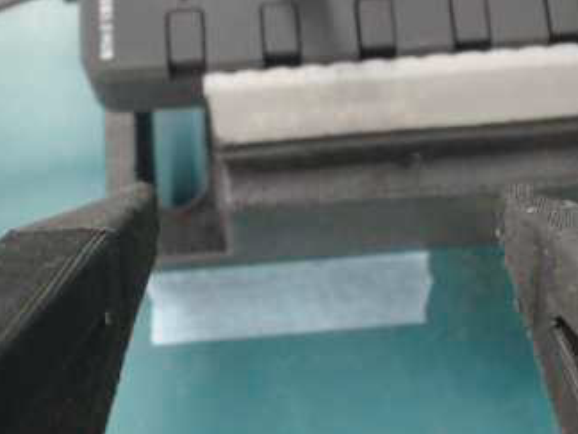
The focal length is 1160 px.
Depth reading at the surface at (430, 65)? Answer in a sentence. That's 24.8 cm.
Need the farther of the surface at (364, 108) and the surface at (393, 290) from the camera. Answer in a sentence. The surface at (393, 290) sits farther back.
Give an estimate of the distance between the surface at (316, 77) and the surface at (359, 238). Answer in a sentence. The distance is about 4.6 cm.
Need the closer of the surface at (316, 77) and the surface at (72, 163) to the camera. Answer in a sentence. The surface at (316, 77) is nearer.
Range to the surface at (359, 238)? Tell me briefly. Roughly 27.7 cm.
